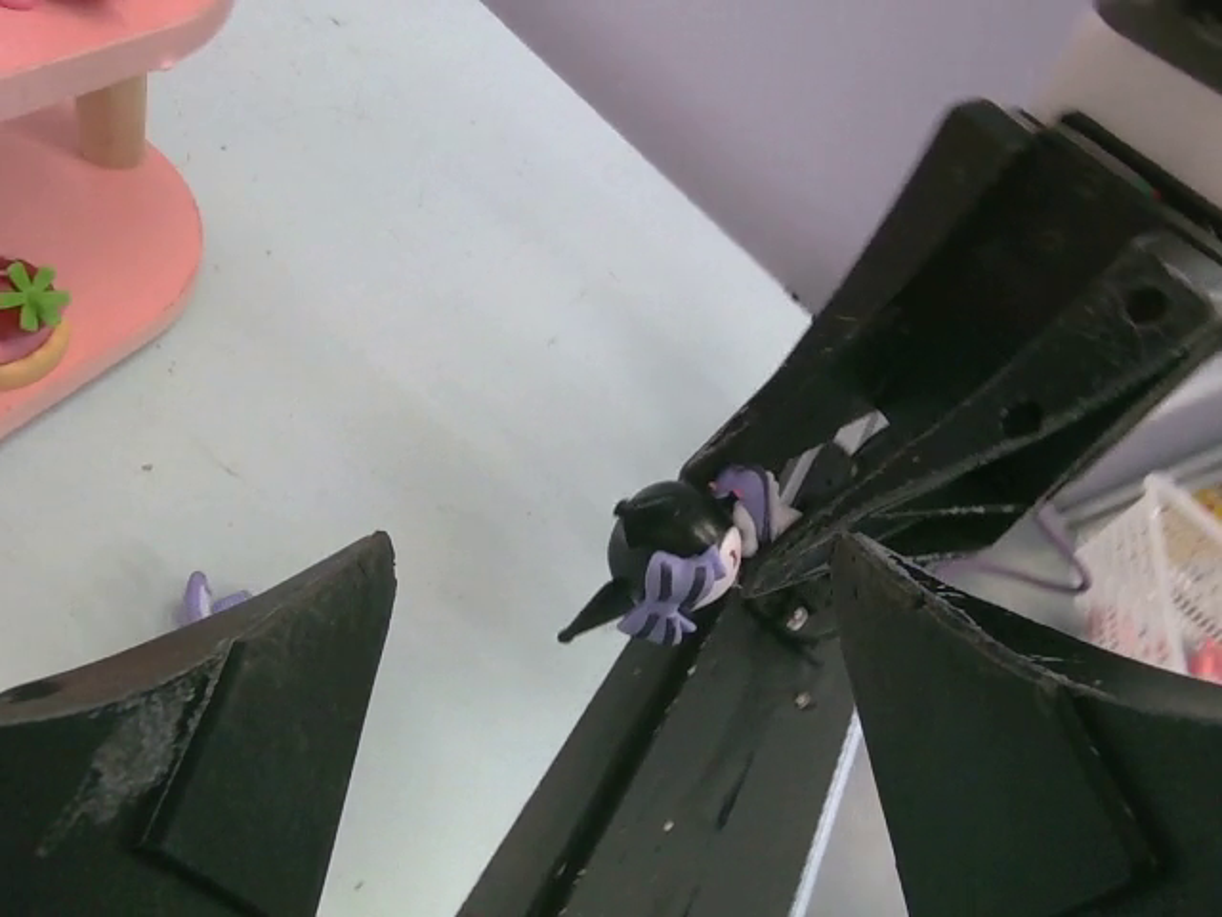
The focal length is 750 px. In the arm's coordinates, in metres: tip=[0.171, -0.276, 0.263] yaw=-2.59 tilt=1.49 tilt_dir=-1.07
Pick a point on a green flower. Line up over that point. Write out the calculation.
Green flower: at (31, 295)
Spot straight below the gripper: (344, 781)
Gap right in the picture ≈ -0.165 m
Gap up in the picture ≈ 0.147 m
Picture right, in the arm's axes = (cos(yaw), sin(yaw)) = (cos(-2.59), sin(-2.59)) = (-0.852, -0.524)
Picture up, in the arm's axes = (-sin(yaw), cos(yaw)) = (0.524, -0.852)
Move = gap right × picture right + gap up × picture up = -0.165 × (-0.852, -0.524) + 0.147 × (0.524, -0.852) = (0.218, -0.039) m
New position = tip + move = (0.171, -0.276) + (0.218, -0.039) = (0.389, -0.315) m
Length of the move = √(0.218² + (-0.039)²) = 0.221 m
Lined up to begin with (within 0.02 m)? 0.221 ≥ 0.02, so no
